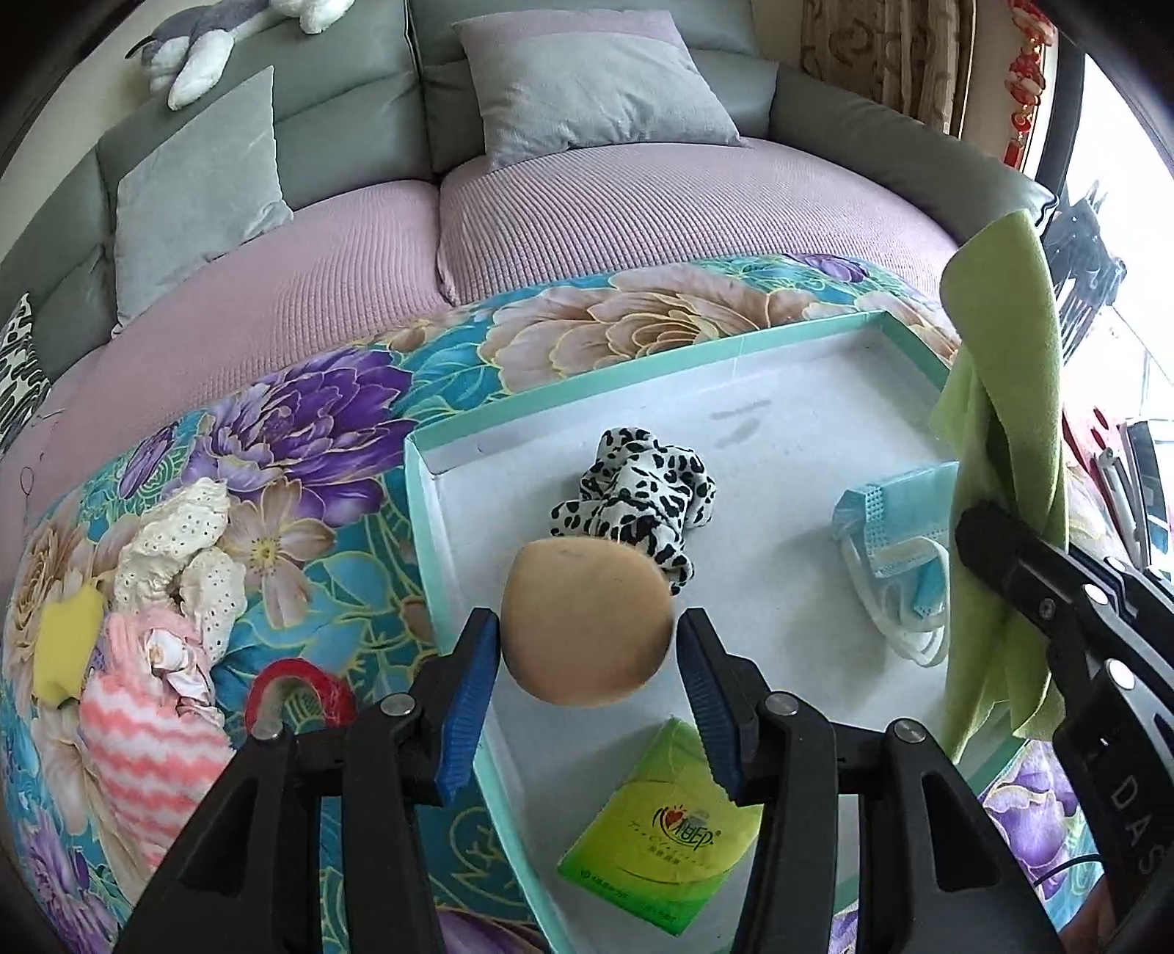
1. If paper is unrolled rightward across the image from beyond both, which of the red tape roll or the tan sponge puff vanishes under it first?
The red tape roll
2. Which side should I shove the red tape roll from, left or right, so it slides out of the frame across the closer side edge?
Right
